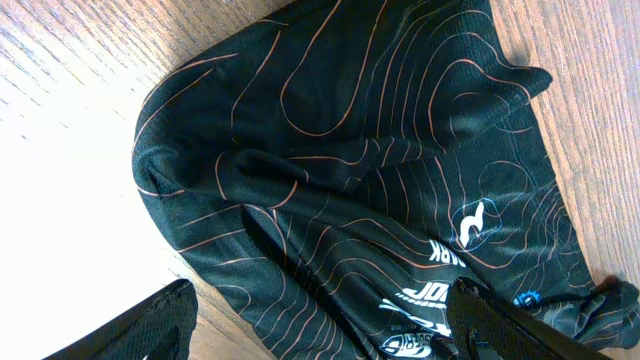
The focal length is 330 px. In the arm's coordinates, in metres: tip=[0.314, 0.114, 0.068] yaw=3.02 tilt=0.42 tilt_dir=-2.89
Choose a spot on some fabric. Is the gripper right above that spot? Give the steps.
Fabric: at (343, 171)
Going straight down, the gripper lands at: (264, 208)
Error right in the picture ~ 0.045 m
Error up in the picture ~ 0.014 m
Picture right, in the arm's axes = (cos(yaw), sin(yaw)) = (cos(3.02), sin(3.02)) = (-0.993, 0.121)
Picture up, in the arm's axes = (-sin(yaw), cos(yaw)) = (-0.121, -0.993)
Move = error right * picture right + error up * picture up = 0.045 * (-0.993, 0.121) + 0.014 * (-0.121, -0.993) = (-0.046, -0.008) m
Goal = tip + move = (0.314, 0.114) + (-0.046, -0.008) = (0.268, 0.106) m
Distance to move = sqrt((-0.046)**2 + (-0.008)**2) = 0.047 m
Lined up (within 0.02 m)? 0.047 >= 0.02, so no
